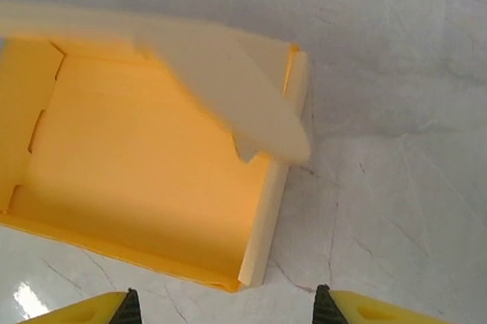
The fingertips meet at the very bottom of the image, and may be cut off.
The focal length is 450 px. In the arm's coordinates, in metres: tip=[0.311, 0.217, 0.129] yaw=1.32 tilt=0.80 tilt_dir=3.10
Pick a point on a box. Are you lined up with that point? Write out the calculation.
Box: at (133, 166)
Going straight down, the gripper lands at: (280, 303)
Offset right in the picture ≈ -0.073 m
Offset up in the picture ≈ 0.069 m
Picture right, in the arm's axes = (cos(yaw), sin(yaw)) = (cos(1.32), sin(1.32)) = (0.248, 0.969)
Picture up, in the arm's axes = (-sin(yaw), cos(yaw)) = (-0.969, 0.248)
Move = offset right * picture right + offset up * picture up = -0.073 * (0.248, 0.969) + 0.069 * (-0.969, 0.248) = (-0.085, -0.054) m
Target = tip + move = (0.311, 0.217) + (-0.085, -0.054) = (0.226, 0.163) m
Length of the move = sqrt((-0.085)^2 + (-0.054)^2) = 0.101 m
Lined up (within 0.02 m)? 0.101 >= 0.02, so no
